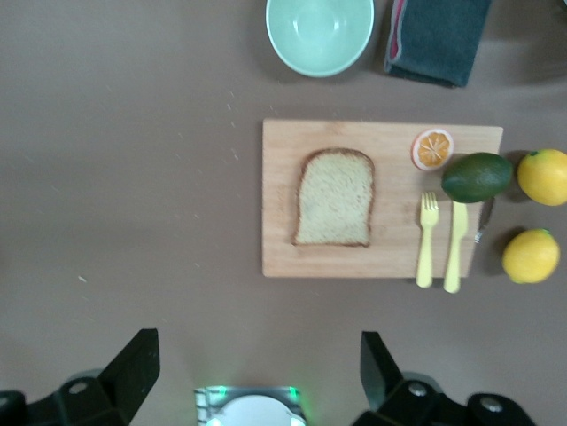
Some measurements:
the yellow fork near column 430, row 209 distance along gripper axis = 335 mm
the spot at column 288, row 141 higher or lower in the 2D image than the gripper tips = higher
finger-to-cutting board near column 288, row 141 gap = 341 mm
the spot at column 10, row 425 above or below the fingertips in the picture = below
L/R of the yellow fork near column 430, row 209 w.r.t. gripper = right
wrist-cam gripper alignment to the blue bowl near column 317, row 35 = right: 53 mm, then up: 248 mm
